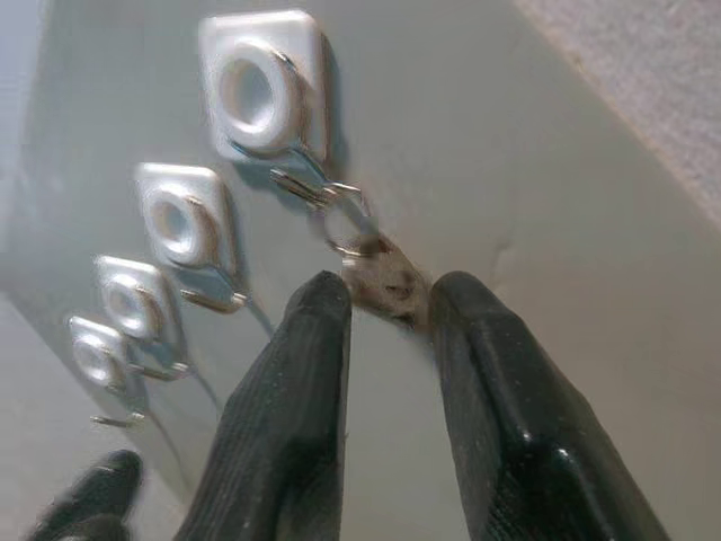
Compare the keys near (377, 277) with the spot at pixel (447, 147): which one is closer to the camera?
spot at pixel (447, 147)
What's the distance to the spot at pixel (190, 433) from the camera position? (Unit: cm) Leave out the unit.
23.6
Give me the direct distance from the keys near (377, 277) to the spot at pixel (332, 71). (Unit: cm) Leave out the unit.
6.0
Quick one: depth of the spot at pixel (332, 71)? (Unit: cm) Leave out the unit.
12.1
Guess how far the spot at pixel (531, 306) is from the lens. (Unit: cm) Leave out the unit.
11.5
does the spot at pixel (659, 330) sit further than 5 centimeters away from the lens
Yes.
